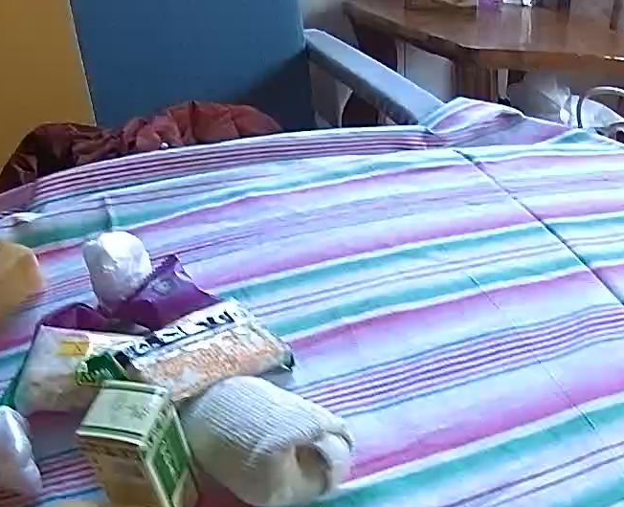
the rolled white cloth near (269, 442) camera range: 9in.
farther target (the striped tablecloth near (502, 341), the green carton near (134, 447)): The striped tablecloth.
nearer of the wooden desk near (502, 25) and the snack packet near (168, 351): The snack packet.
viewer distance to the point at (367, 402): 12in.
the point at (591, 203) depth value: 20in.
